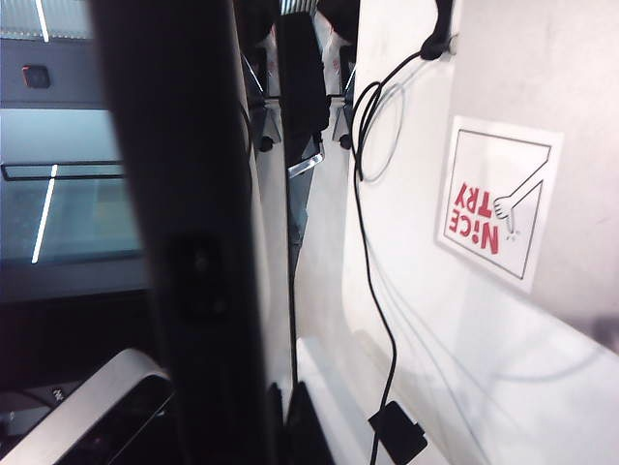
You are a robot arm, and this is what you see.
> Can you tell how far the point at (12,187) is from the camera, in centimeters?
About 308.2 cm.
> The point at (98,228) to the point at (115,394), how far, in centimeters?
Roughly 362.7 cm in a straight line.
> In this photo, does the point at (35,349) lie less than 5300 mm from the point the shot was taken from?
Yes
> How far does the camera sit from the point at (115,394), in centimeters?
Somewhere near 18.5 cm.
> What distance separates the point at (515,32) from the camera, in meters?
It's about 0.243 m away.
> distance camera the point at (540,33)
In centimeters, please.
Around 22.7 cm.
